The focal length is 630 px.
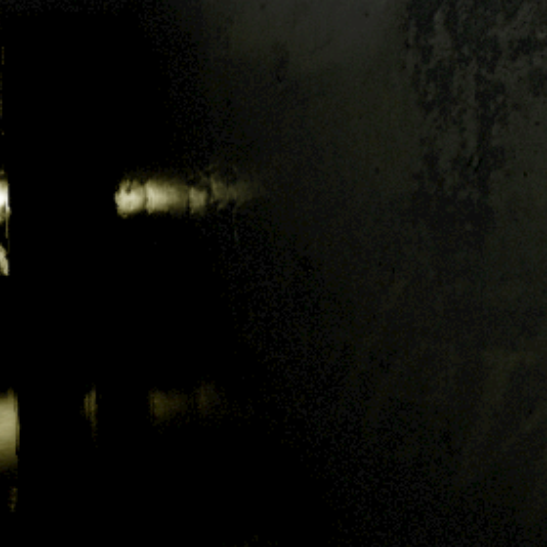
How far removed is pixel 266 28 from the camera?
5.35ft

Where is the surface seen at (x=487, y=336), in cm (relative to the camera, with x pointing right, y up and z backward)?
(33, -10, -95)

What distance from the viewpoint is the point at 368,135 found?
122 centimetres

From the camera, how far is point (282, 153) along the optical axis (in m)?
1.58

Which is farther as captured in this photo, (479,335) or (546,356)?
(479,335)

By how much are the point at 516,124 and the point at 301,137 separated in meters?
0.68

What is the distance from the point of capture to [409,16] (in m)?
1.08

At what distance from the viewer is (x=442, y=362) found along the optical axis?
1.05m

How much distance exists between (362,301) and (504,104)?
0.51 metres

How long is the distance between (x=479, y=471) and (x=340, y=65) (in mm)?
835

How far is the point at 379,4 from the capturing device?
1.16 meters

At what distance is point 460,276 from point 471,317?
69 mm

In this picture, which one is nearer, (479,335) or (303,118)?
(479,335)

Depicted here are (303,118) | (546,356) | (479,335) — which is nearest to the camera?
(546,356)

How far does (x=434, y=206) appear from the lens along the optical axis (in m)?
1.05

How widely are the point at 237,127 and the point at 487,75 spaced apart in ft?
3.40

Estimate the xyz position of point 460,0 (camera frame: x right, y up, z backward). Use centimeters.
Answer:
(30, 43, -96)

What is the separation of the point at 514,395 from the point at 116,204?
3.06 m

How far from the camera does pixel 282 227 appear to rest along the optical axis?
5.26 feet

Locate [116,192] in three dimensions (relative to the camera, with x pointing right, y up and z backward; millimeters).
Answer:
(-896, 472, -3619)

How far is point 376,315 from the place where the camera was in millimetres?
1229

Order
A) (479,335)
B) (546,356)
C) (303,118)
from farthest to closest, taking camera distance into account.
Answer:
(303,118) > (479,335) > (546,356)
